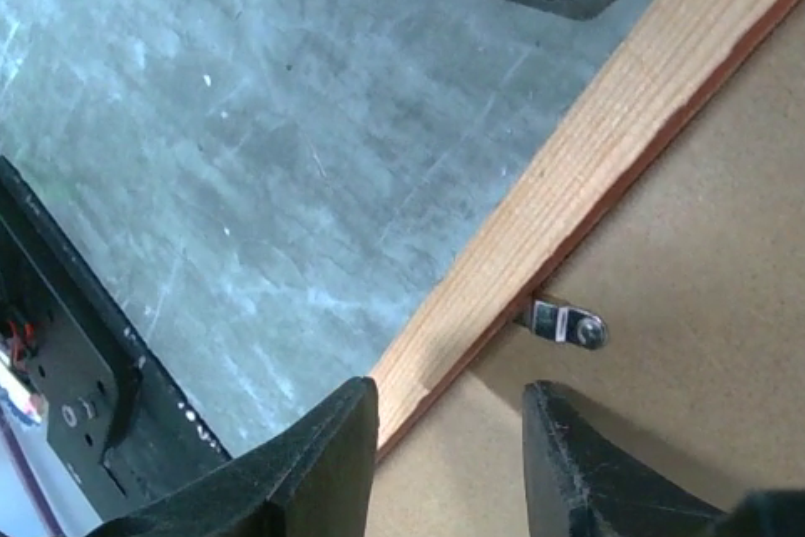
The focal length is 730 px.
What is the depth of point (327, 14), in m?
0.171
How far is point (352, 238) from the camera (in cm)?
18.9
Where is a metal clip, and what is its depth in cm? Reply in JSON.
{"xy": [561, 323], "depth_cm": 14.3}
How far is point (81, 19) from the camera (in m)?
0.237
